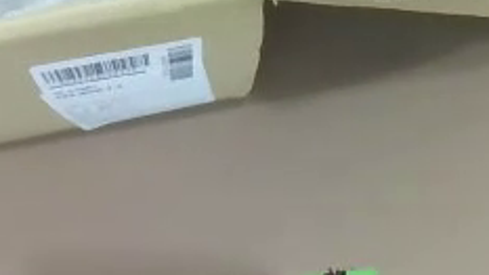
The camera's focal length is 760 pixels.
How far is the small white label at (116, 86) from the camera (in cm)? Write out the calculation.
Real size ~ 5.2 cm
Opposite edges: (47, 101), (203, 69)
Size in the image = sqrt((203 - 47)**2 + (101 - 69)**2) = 159 px
Depth = focal length * real size / size in the image = 760 * 5.2 / 159 = 24.9 cm
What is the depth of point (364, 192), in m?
0.303
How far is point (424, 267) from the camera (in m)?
0.297
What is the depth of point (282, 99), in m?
0.308
